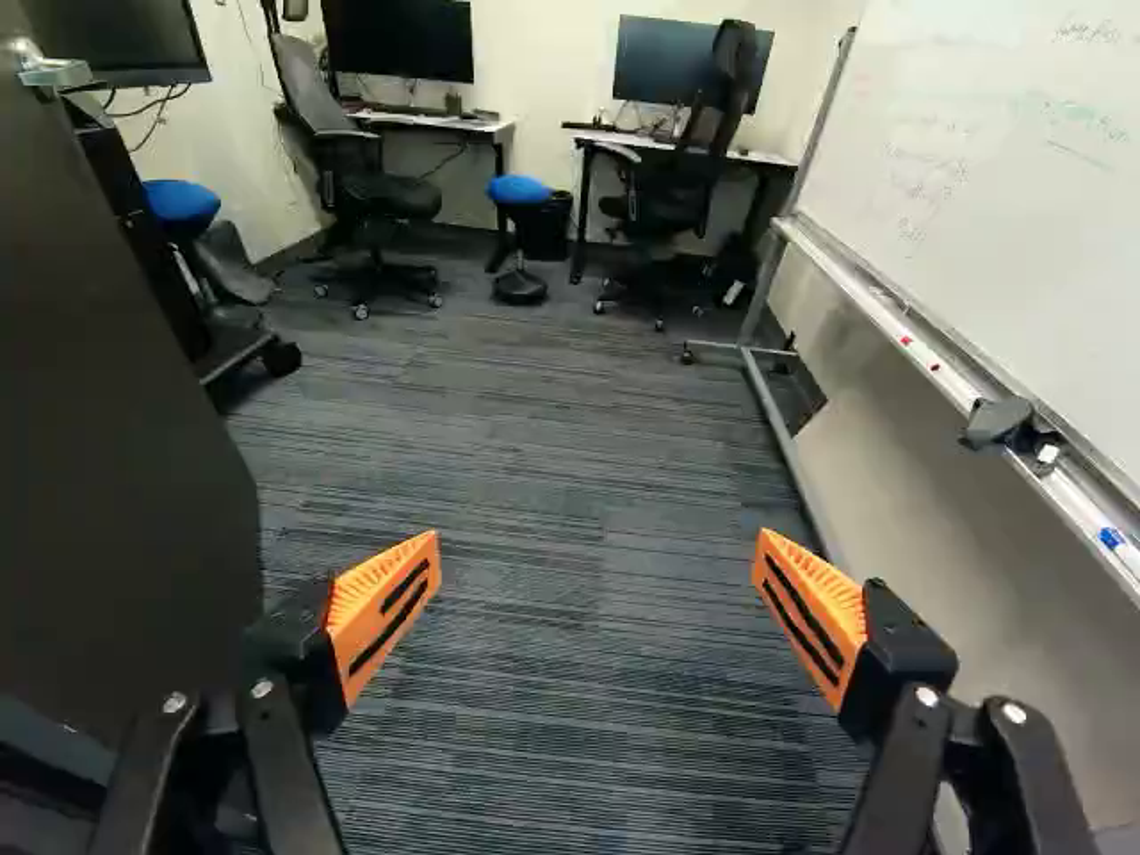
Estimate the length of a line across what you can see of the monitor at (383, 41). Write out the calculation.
Physical span: about 80.0 cm
Endpoints: (328, 41), (471, 41)
Span in the image = 471 - 328 = 143 px
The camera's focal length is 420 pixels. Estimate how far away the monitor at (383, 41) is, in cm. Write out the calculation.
Depth = focal length * physical span / span in the image = 420 * 80.0 / 143 = 235.0 cm
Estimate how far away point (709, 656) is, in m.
1.023
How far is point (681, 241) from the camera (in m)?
3.004
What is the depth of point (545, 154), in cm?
279.1
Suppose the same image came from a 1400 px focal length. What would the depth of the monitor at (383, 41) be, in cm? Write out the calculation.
Depth = focal length * physical span / span in the image = 1400 * 80.0 / 143 = 783.2 cm
